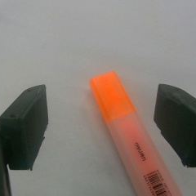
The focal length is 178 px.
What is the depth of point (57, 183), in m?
0.124
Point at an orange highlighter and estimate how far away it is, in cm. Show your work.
Pixel: (128, 131)
Endpoints: (116, 147), (146, 131)
Apparent size = √((146 - 116)² + (147 - 131)²) = 34 px
Actual size ≈ 2.4 cm
Depth = focal length · actual size / apparent size = 178 · 2.4 / 34 = 12.6 cm
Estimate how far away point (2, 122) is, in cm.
6.8
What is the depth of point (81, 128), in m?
0.142
